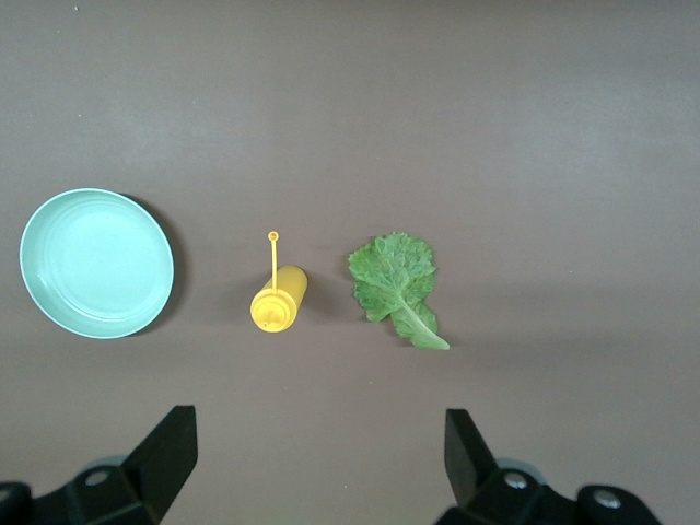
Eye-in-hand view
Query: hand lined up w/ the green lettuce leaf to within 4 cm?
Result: no
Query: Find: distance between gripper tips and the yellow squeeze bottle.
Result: About 26.8 cm straight-line.
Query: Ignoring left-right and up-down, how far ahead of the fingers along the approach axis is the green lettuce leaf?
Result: Approx. 39.3 cm.
